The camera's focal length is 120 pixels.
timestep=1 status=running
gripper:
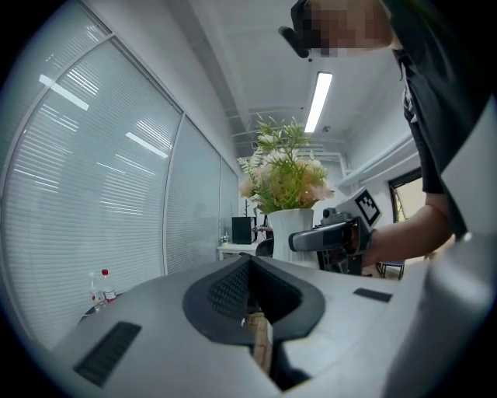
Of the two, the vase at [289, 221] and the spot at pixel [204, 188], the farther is the spot at pixel [204, 188].
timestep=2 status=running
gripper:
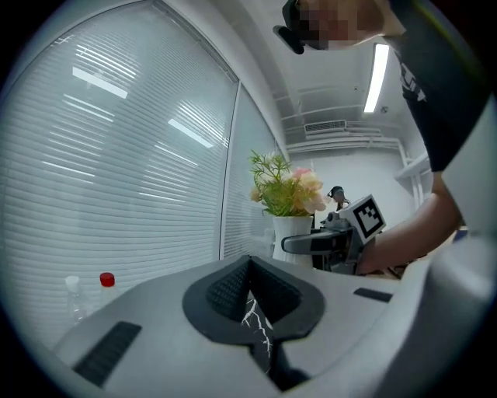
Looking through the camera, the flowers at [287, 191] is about 17 centimeters away.
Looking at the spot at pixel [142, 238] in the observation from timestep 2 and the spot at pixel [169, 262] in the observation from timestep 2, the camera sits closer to the spot at pixel [142, 238] in the observation from timestep 2.
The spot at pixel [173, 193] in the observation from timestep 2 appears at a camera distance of 45 centimeters.
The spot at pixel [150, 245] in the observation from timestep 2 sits 35 centimeters from the camera.
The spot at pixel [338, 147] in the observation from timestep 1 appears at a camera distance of 275 centimeters.
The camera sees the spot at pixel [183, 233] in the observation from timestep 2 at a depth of 49 centimeters.
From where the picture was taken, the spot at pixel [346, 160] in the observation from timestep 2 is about 236 centimeters away.
